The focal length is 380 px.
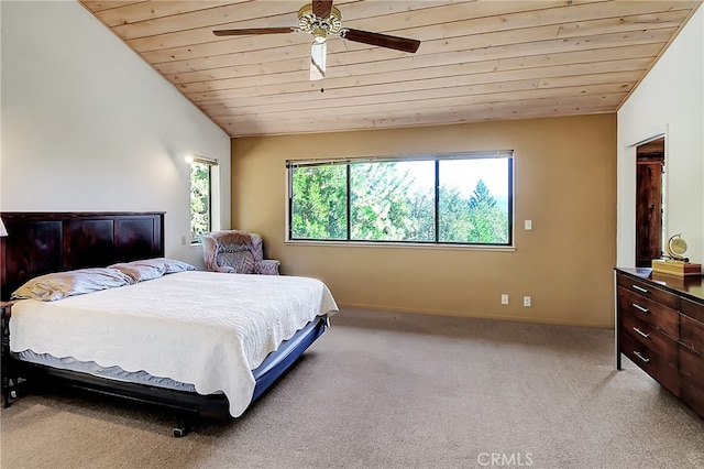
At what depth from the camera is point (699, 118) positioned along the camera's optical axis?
9.05 ft

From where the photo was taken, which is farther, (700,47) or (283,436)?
(700,47)

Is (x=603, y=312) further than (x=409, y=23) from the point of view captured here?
Yes

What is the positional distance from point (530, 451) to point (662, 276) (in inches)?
64.1

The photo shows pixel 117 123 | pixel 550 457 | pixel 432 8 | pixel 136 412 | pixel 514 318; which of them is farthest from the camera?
pixel 514 318

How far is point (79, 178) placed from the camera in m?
3.46

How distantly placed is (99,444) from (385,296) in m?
3.48

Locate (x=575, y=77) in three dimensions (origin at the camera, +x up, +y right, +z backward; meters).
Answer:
(1.51, 2.16, -3.68)

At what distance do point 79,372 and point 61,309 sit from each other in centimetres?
43

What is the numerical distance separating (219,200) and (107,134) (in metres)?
1.85

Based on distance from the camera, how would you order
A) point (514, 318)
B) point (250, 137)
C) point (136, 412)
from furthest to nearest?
point (250, 137)
point (514, 318)
point (136, 412)

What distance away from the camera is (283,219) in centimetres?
550

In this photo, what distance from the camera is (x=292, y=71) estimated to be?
398cm

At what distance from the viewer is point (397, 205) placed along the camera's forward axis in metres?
5.07

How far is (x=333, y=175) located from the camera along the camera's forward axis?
210 inches

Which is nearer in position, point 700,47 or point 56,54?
point 700,47

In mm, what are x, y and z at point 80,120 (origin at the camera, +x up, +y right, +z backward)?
(1034, -2462, -3457)

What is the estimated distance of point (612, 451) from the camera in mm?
2066

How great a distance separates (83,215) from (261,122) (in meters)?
2.49

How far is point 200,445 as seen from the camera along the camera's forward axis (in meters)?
2.14

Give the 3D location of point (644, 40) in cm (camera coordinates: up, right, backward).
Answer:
(160, 241, -314)

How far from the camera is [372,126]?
4949mm

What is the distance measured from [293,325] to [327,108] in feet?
9.27
